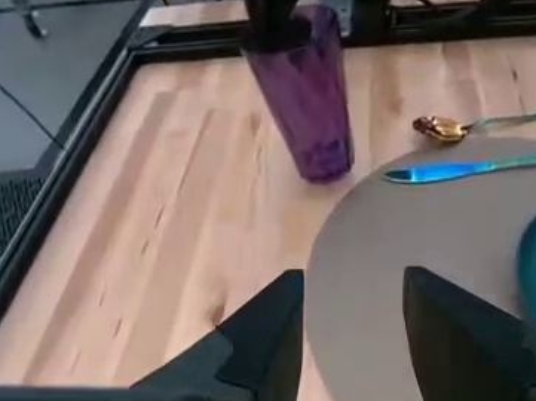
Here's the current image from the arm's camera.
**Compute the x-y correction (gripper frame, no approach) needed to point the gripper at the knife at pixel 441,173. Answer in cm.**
13.1 cm right, 8.5 cm down.

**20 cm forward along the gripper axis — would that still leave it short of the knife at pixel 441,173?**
Yes.

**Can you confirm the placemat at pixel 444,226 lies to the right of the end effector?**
Yes.

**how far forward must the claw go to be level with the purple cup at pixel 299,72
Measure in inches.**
About 13.4 in.

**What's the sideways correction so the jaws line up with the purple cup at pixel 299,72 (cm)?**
2.2 cm left.

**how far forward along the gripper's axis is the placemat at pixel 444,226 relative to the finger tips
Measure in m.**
About 0.349 m.

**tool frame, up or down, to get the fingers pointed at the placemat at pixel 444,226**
Down.

